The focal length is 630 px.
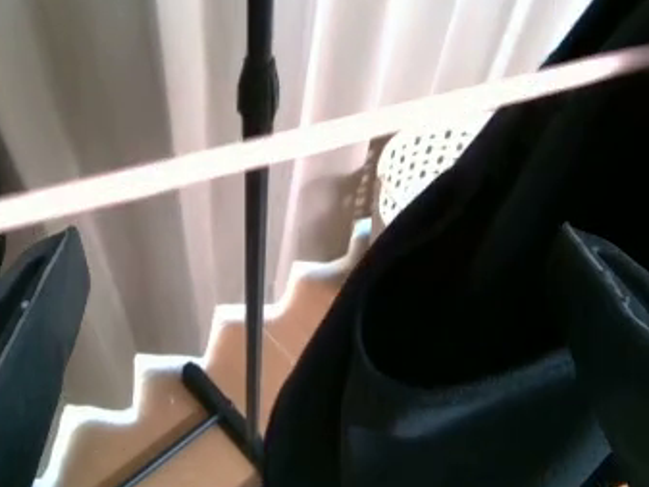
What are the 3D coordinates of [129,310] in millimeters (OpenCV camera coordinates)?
(-339, 116, 1047)

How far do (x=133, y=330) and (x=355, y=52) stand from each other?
24.41 inches

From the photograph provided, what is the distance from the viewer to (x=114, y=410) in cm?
116.0

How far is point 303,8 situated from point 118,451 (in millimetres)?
852

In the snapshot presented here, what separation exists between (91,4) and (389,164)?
71.9 centimetres

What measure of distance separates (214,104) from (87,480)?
73.6 cm

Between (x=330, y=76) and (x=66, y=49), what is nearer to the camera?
(x=66, y=49)

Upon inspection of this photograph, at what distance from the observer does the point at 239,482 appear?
1113mm

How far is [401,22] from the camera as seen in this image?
2.934 feet

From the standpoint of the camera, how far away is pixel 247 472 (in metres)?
1.123

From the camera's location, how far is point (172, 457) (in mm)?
1130

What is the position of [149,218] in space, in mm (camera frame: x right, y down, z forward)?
(-251, -36, 868)

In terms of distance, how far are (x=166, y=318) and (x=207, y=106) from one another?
447 millimetres

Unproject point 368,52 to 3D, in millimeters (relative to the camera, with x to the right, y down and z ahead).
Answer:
(56, -255, 849)

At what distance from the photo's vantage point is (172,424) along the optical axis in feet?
3.834

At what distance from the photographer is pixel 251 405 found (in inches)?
39.93

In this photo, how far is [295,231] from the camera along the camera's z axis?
1.234 meters

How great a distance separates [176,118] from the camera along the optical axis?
2.452 ft

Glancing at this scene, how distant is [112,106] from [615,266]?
651 mm
